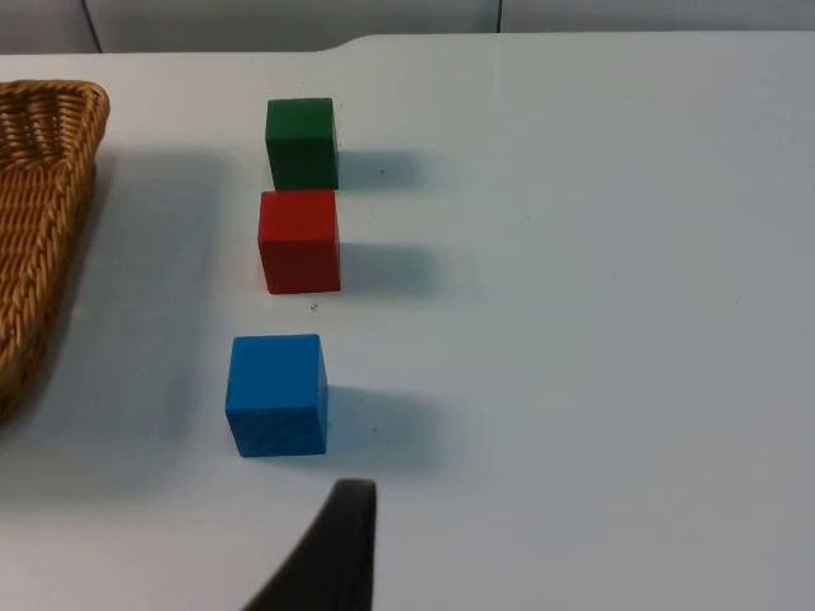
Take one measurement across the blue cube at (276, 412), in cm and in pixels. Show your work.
Physical size ~ 6.9 cm
Opposite edges: (276, 336), (276, 456)
Size in pixels = 456 - 336 = 120 px
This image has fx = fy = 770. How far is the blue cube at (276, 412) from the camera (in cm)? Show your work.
Depth = focal length * physical size / size in pixels = 770 * 6.9 / 120 = 44.3 cm
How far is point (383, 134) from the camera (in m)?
0.66
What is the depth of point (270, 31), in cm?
81.2
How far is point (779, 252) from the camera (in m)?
0.56
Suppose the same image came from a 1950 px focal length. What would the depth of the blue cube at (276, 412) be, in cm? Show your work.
Depth = focal length * physical size / size in pixels = 1950 * 6.9 / 120 = 112.1 cm
